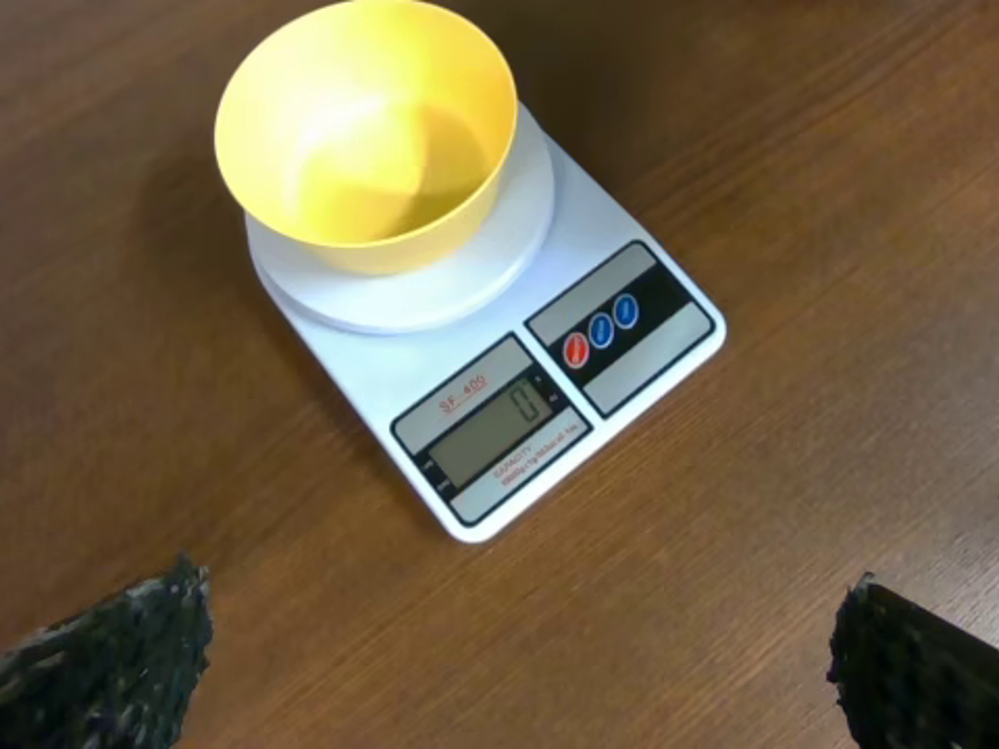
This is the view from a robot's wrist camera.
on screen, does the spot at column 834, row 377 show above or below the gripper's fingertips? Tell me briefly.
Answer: The spot at column 834, row 377 appears above the gripper's fingertips in the 2D image.
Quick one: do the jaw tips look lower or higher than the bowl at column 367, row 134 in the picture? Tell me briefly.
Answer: The jaw tips are lower in the picture.
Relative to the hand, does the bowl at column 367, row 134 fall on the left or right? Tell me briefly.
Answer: The answer is left.
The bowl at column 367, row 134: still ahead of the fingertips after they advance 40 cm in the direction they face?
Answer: no
